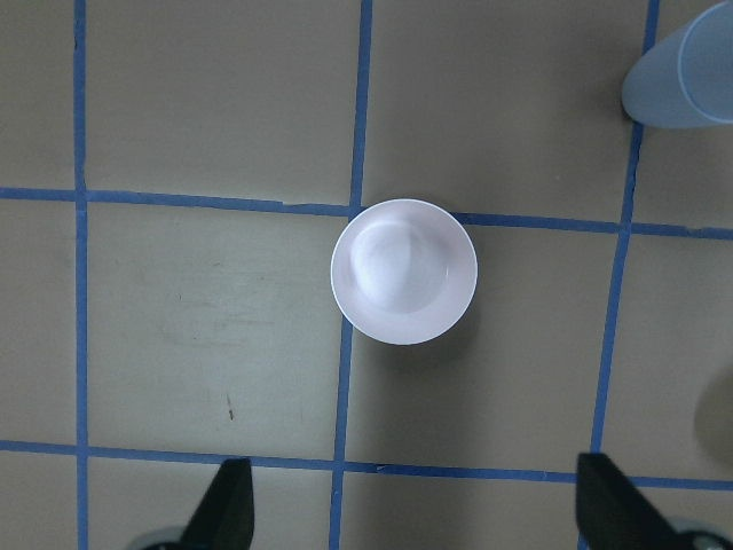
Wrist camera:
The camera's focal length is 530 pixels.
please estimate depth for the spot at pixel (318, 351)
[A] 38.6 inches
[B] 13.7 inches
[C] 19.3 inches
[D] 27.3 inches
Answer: [C]
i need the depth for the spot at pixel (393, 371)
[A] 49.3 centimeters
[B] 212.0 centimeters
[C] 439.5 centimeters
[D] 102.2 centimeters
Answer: [A]
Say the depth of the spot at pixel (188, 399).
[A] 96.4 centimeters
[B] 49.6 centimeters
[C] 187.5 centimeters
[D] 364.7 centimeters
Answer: [B]
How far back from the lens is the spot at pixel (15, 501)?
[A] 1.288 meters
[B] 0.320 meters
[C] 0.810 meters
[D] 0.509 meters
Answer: [D]
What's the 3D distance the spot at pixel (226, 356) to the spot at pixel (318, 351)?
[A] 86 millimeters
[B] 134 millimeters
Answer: [A]
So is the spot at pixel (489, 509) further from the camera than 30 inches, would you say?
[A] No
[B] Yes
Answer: [A]
